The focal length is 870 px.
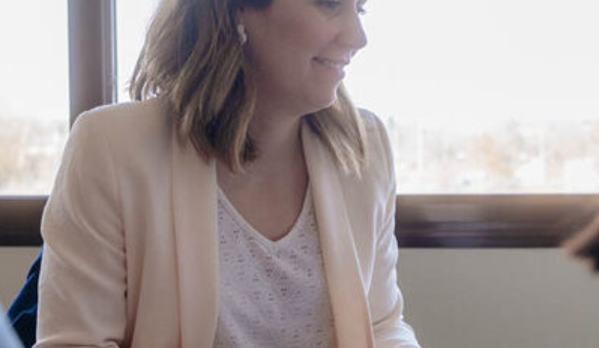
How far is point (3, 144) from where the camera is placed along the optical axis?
8.12ft

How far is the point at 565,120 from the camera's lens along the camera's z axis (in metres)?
2.29

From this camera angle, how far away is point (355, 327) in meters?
1.46

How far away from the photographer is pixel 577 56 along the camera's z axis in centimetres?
229

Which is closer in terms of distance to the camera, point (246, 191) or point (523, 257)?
point (246, 191)

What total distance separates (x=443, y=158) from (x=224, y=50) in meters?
0.90

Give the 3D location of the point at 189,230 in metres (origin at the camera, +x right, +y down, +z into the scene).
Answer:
(-0.18, 0.09, 1.43)

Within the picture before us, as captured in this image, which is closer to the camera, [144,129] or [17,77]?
[144,129]

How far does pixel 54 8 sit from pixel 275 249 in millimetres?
1250

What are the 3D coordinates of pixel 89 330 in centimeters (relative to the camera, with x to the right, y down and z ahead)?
(-32, 24, 134)

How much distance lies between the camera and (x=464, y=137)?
2.31m

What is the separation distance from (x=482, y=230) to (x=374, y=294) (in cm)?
70

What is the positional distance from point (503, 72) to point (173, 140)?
1120mm

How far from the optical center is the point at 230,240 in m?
1.50

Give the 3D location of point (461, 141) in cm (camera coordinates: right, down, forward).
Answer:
(43, -9, 231)

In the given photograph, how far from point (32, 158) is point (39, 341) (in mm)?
1218

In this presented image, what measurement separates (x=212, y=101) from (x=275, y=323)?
406 millimetres

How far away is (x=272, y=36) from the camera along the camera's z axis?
1.62 m

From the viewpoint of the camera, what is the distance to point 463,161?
2309mm

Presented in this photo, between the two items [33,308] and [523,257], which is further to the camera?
[523,257]

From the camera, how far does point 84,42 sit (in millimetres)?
2375
